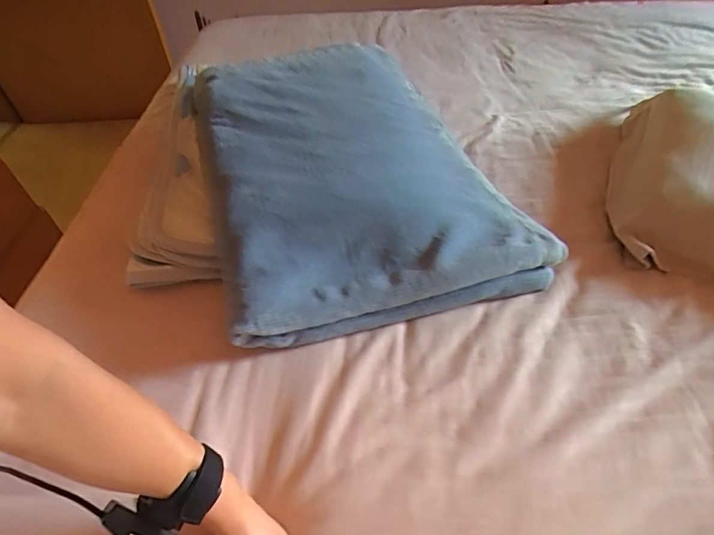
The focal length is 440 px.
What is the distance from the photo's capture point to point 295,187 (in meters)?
0.65

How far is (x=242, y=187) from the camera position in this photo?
0.64 meters

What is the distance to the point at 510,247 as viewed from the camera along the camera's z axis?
609mm

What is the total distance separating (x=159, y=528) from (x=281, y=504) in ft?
0.42

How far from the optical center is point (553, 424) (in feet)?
1.65

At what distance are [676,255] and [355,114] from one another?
0.57 meters

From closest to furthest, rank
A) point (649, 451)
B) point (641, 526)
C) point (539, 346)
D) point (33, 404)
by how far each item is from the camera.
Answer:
point (33, 404) < point (641, 526) < point (649, 451) < point (539, 346)

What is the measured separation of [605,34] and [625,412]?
4.874 feet

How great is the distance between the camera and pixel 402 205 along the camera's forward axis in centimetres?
64.2

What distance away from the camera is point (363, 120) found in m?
0.80

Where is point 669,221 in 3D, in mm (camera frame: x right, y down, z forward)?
(459, -68, 644)

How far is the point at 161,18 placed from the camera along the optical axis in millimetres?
1751

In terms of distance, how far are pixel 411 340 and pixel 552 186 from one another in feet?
1.35

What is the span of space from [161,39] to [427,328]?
180.7cm

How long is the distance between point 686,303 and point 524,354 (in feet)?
0.84

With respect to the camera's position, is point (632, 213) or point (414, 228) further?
point (632, 213)

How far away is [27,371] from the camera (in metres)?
0.28

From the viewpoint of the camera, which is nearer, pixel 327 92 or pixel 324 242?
pixel 324 242

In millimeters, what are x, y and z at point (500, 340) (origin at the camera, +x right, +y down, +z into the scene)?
(187, 96, 575)

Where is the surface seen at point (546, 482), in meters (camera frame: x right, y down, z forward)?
(0.197, 0.224, 0.458)

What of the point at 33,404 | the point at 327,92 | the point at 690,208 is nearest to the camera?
the point at 33,404

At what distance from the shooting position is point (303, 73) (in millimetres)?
904
